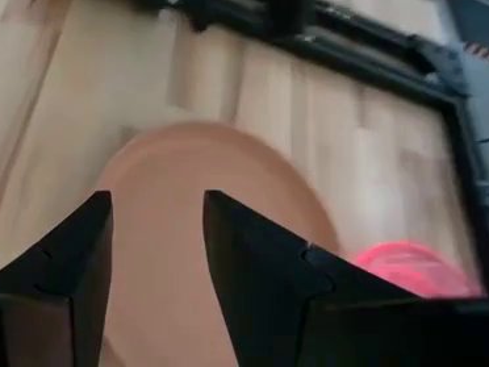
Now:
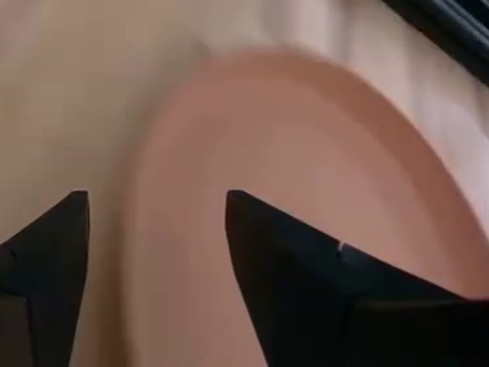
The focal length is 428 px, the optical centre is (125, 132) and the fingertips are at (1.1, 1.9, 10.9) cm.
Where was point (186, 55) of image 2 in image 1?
[118, 137]
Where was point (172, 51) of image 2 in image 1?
[109, 133]
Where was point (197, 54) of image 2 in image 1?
[125, 134]
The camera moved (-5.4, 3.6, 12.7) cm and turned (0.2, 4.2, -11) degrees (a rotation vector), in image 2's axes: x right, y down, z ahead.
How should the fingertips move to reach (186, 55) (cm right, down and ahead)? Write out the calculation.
Match in image 1: (118, 137)
Lens distortion: small
Corrected for the turn = (118, 137) rotated by (-0.2, -4.2, 11) degrees = (86, 134)
Shift in x = 86 - 186 = -100 px
Pixels from centre = 86 - 125 = -39 px
Depth = (focal length · move right - pixels from centre · move ahead) / shift = (428 · (-5.4) - (-39) · 12.7) / (-100) = (-2311.2 - (-495.3)) / (-100) = -1815.9 / (-100) = 18.2 cm
Right of the camera = (x - centre x) · depth / focal length = (186 - 125) · 18.2 / 428 = 2.6 cm
Down from the camera = (y - centre y) · depth / focal length = (55 - 132) · 18.2 / 428 = -3.3 cm
Offset = (right, down, depth) - fingertips = (2.6, -3.3, 18.2) - (1.1, 1.9, 10.9) = (1.5, -5.2, 7.3) cm
Between the fingers? no
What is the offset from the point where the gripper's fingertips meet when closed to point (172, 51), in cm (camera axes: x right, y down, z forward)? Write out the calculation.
Match in image 1: (109, 133)
Lens distortion: small
Corrected for the turn = (109, 133) rotated by (-0.2, -4.2, 11) degrees = (78, 128)
Shift in x = 78 - 172 = -94 px
Pixels from centre = 78 - 125 = -47 px
Depth = (focal length · move right - pixels from centre · move ahead) / shift = (428 · (-5.4) - (-47) · 12.7) / (-94) = (-2311.2 - (-596.9)) / (-94) = -1714.3 / (-94) = 18.2 cm
Right of the camera = (x - centre x) · depth / focal length = (172 - 125) · 18.2 / 428 = 2.0 cm
Down from the camera = (y - centre y) · depth / focal length = (51 - 132) · 18.2 / 428 = -3.4 cm
Offset = (right, down, depth) - fingertips = (2.0, -3.4, 18.2) - (1.1, 1.9, 10.9) = (0.9, -5.3, 7.3) cm
Between the fingers? no
